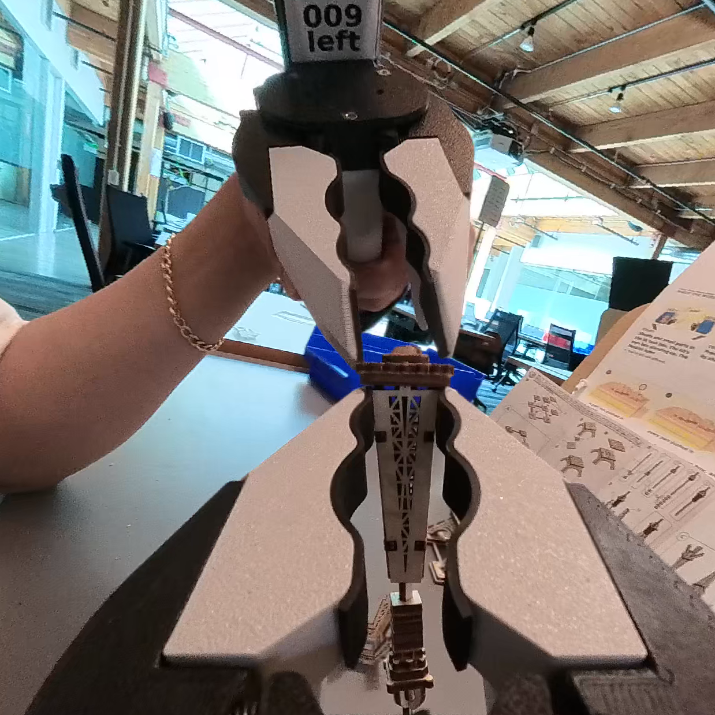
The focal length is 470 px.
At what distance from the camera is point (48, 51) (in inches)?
222.58

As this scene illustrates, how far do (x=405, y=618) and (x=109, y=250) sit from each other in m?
3.65

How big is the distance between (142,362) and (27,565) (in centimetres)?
13.6

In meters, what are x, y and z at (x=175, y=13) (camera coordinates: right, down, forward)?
(-1.794, -3.395, 5.732)

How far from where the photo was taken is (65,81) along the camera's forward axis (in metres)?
5.85

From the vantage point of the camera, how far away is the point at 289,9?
21.6 cm

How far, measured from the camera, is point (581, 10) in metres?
4.24

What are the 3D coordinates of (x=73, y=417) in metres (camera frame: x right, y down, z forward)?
(-0.177, 0.045, 0.314)

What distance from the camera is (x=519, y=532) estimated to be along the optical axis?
0.245 feet

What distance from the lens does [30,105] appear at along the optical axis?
219.01 inches

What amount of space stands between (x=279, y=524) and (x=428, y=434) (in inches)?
2.42

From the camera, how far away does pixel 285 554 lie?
74 millimetres

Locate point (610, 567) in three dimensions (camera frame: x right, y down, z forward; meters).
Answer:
(0.041, 0.035, 0.067)

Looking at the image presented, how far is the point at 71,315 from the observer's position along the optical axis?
32.1 centimetres

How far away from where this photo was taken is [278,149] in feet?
0.66
